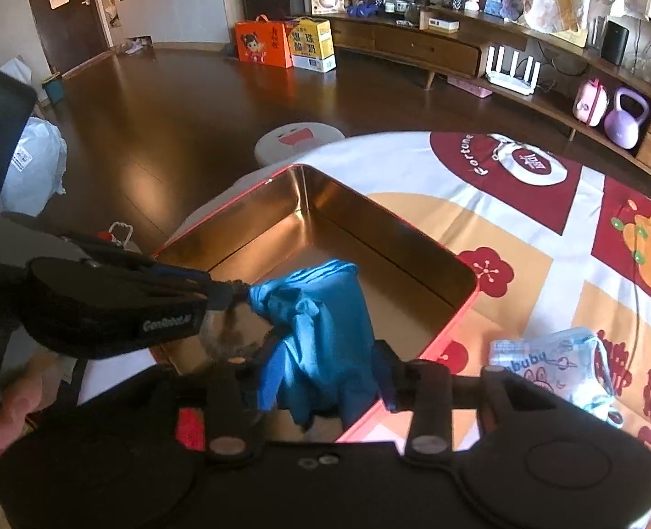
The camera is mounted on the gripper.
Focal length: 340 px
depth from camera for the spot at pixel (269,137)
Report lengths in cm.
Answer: ~100.1 centimetres
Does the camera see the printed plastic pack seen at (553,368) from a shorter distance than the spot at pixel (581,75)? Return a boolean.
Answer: true
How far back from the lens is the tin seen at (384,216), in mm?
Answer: ~244 millimetres
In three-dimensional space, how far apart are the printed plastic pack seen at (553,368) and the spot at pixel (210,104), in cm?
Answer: ~194.9 centimetres
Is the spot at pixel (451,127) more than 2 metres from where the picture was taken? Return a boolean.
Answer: false
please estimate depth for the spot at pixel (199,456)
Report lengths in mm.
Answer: ~52 millimetres
